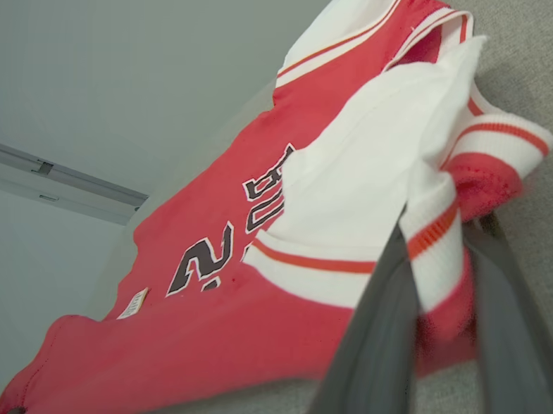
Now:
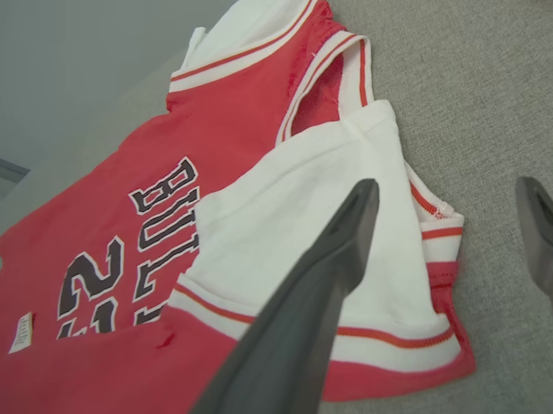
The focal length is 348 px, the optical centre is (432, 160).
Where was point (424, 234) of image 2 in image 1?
moved
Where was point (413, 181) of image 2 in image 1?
moved
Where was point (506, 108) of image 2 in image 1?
out of view
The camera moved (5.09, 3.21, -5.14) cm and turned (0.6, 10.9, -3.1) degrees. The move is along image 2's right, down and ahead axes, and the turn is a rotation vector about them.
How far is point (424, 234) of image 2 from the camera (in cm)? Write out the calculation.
Match in image 1: it moved, so can't triangulate
Depth by eye ≈ 14.4 cm
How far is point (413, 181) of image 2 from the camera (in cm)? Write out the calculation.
Match in image 1: it moved, so can't triangulate
Depth by eye ≈ 16.3 cm
